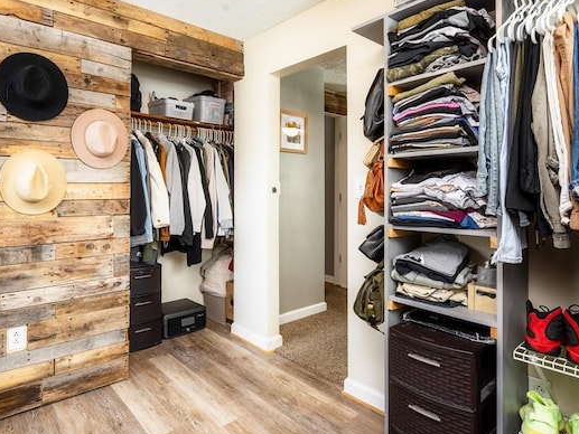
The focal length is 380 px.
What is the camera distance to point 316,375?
2.58 m

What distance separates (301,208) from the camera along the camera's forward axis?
3744 mm

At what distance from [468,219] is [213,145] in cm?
223

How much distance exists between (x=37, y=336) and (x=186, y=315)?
1.28m

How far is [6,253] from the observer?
195 cm

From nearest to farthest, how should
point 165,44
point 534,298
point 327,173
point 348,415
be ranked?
point 534,298 → point 348,415 → point 165,44 → point 327,173

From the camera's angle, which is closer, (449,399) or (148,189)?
(449,399)

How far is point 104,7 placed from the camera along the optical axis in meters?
2.31

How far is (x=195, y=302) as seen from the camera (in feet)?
11.6

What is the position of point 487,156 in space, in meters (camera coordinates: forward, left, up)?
(1.41, -0.70, 0.22)

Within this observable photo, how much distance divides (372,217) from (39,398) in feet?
7.04

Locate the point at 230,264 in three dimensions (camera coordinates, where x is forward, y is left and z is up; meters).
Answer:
(3.49, 0.55, -0.44)

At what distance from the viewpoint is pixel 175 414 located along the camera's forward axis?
2069mm

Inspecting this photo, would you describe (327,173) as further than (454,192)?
Yes

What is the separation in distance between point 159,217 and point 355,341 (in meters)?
1.56

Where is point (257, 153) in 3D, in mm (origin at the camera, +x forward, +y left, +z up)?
(2980, 259, 497)

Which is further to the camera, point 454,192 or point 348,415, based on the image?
point 348,415

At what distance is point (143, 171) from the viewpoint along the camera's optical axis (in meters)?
2.63

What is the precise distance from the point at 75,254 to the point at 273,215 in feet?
4.58

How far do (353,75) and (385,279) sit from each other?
1.23m

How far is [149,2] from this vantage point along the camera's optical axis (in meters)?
2.44

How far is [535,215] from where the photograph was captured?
53.5 inches

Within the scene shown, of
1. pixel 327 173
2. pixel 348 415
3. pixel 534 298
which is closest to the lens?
pixel 534 298
